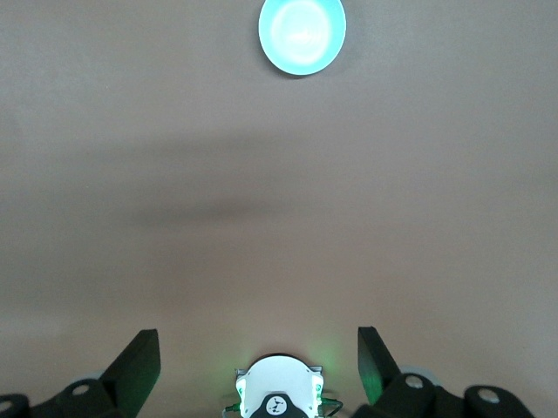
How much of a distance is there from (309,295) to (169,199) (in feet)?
1.044

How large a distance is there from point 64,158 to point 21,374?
1.697 feet

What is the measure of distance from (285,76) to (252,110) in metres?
0.073

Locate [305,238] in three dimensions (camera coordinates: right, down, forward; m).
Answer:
(0.044, 0.050, 0.613)

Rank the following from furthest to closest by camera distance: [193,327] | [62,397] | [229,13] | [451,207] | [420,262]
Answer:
1. [193,327]
2. [420,262]
3. [451,207]
4. [229,13]
5. [62,397]

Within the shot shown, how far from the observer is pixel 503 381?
72.4 centimetres

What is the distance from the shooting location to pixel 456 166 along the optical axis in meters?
0.562

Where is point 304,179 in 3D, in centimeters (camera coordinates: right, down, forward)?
(4.0, -5.2, 57.5)

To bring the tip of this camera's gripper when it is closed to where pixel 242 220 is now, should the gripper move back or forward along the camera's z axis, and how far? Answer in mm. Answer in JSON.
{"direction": "forward", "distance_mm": 439}

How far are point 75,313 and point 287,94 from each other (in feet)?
1.959

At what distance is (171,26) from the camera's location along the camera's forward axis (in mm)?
496

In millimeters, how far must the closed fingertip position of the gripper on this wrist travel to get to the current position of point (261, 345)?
579

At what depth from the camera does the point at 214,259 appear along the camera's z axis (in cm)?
63.0

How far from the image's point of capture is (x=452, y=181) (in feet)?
1.875

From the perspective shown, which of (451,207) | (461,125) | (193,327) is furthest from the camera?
(193,327)

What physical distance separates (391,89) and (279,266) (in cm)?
36.1

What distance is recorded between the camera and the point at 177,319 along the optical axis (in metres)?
0.678

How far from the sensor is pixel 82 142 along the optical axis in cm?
55.7

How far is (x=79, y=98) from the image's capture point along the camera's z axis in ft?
1.749

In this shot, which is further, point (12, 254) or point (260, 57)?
point (12, 254)

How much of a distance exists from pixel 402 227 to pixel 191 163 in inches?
15.19

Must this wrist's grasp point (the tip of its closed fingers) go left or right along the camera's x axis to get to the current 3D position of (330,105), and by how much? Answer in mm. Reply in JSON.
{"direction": "right", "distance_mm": 88}

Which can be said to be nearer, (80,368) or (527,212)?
(527,212)

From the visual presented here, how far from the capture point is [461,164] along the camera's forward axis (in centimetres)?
56.0

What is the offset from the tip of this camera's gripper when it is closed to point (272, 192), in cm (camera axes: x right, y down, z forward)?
(-0.4, -9.1, 41.9)

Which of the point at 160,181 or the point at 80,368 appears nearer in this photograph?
the point at 160,181

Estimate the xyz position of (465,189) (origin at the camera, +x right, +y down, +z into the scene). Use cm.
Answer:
(31.6, -3.6, 57.6)
